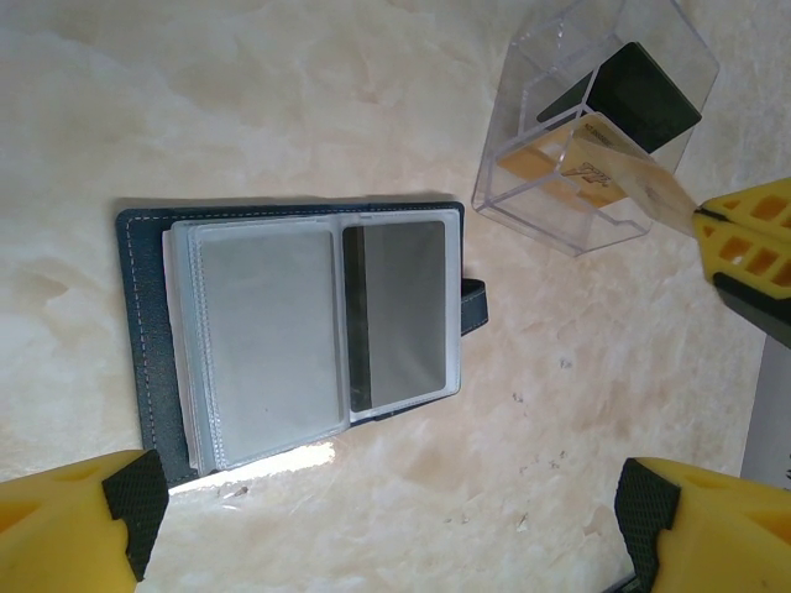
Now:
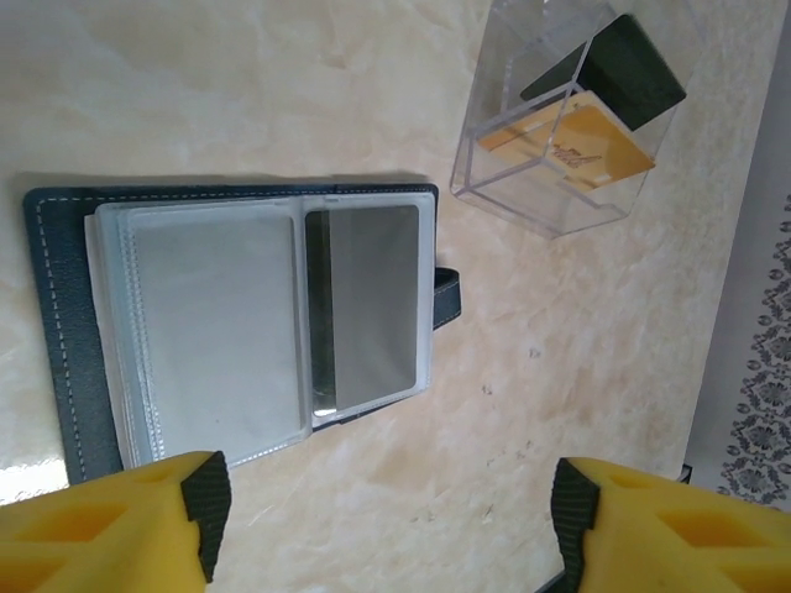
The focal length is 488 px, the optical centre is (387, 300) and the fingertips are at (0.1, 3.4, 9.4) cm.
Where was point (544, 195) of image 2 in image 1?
[565, 212]
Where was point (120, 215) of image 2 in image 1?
[190, 230]
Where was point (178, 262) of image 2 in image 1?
[236, 270]
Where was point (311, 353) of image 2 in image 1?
[348, 354]
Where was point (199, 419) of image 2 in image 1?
[252, 408]
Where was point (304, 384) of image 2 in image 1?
[342, 382]
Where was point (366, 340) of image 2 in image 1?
[398, 344]
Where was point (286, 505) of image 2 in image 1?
[326, 495]
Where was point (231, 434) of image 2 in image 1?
[278, 423]
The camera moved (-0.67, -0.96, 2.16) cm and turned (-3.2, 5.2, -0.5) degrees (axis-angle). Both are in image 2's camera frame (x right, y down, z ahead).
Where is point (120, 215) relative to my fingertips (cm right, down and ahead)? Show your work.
Same point in image 1: (190, 230)
Lens distortion: small
Corrected for the turn = (190, 230) rotated by (3.2, -5.2, 0.5) degrees = (135, 196)
Shift in y = 196 - 215 = -19 px
Pixels from centre = 196 - 300 = -104 px
Depth = (focal length * move down - pixels from centre * move ahead) / shift = (488 * (-0.96) - (-104) * 2.16) / (-19) = (-468.48 - (-224.64)) / (-19) = -243.84 / (-19) = 12.8 cm
Right of the camera = (x - centre x) * depth / focal length = (120 - 387) * 12.8 / 488 = -7.0 cm
Down from the camera = (y - centre y) * depth / focal length = (215 - 300) * 12.8 / 488 = -2.2 cm
Offset = (right, down, depth) - fingertips = (-7.0, -2.2, 12.8) - (0.1, 3.4, 9.4) = (-7.1, -5.6, 3.4) cm
Between the fingers? no
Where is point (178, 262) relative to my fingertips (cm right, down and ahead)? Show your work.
Same point in image 1: (236, 270)
Lens distortion: small
Corrected for the turn = (236, 270) rotated by (3.2, -5.2, 0.5) degrees = (185, 239)
Shift in y = 239 - 262 = -23 px
Pixels from centre = 239 - 300 = -61 px
Depth = (focal length * move down - pixels from centre * move ahead) / shift = (488 * (-0.96) - (-61) * 2.16) / (-23) = (-468.48 - (-131.76)) / (-23) = -336.72 / (-23) = 14.6 cm
Right of the camera = (x - centre x) * depth / focal length = (178 - 387) * 14.6 / 488 = -6.3 cm
Down from the camera = (y - centre y) * depth / focal length = (262 - 300) * 14.6 / 488 = -1.1 cm
Offset = (right, down, depth) - fingertips = (-6.3, -1.1, 14.6) - (0.1, 3.4, 9.4) = (-6.4, -4.5, 5.2) cm
Between the fingers? no
